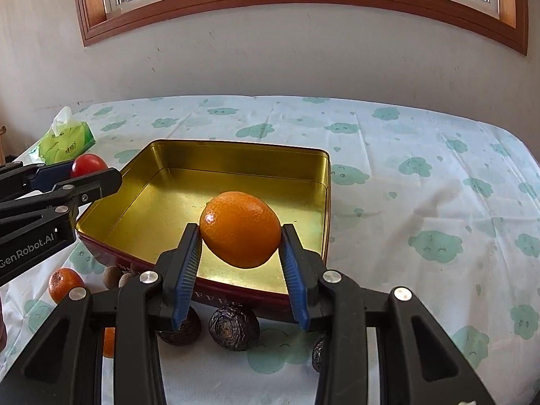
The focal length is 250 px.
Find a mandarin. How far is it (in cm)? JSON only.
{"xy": [240, 229], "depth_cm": 10.3}
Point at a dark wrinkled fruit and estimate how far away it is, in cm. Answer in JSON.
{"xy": [233, 326], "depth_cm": 14.3}
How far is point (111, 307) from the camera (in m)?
0.061
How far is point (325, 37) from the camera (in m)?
0.529
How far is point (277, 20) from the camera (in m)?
0.542
